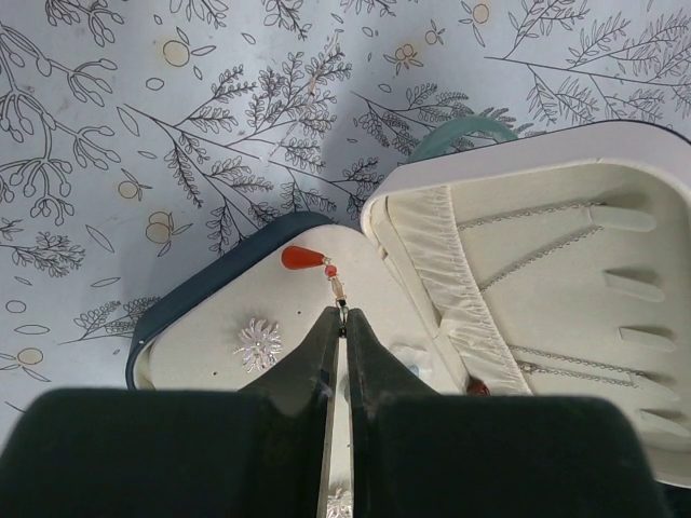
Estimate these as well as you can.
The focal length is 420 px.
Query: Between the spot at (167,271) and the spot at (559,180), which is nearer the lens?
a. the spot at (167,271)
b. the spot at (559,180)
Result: b.
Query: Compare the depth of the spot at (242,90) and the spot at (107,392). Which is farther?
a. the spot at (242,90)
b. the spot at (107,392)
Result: a.
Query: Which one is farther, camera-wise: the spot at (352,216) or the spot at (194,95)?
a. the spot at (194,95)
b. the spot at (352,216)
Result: b.
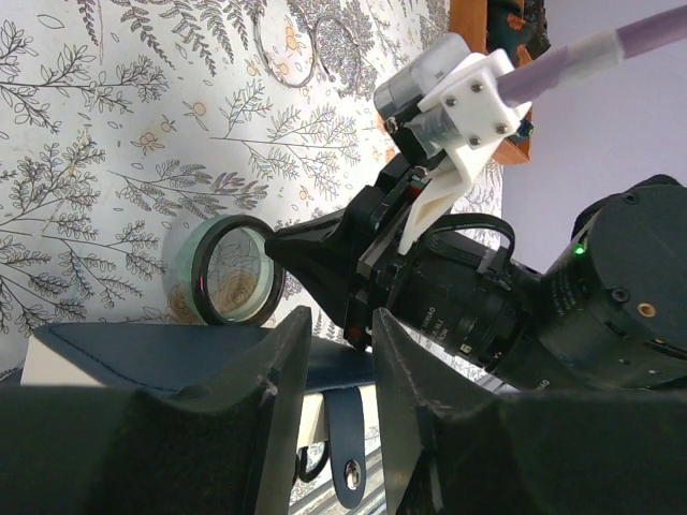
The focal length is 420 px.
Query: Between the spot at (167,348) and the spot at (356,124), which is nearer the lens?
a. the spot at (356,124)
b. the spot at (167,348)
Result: b.
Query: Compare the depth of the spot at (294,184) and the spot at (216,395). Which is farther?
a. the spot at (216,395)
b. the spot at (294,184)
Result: b.
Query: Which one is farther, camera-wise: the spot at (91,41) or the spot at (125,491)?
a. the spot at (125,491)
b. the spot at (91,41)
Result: b.
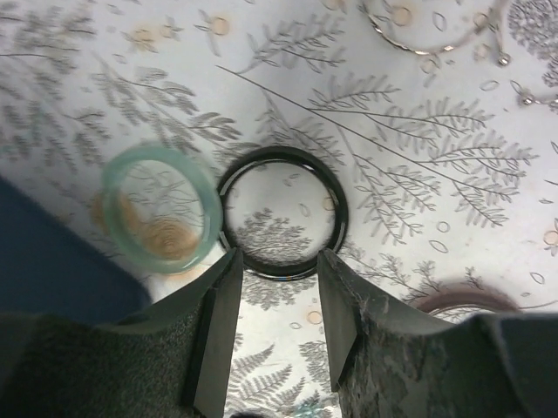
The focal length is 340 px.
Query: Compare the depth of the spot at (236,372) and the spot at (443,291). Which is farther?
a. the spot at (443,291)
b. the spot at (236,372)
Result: b.
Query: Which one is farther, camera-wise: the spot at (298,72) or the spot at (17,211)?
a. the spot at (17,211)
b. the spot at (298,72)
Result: a.
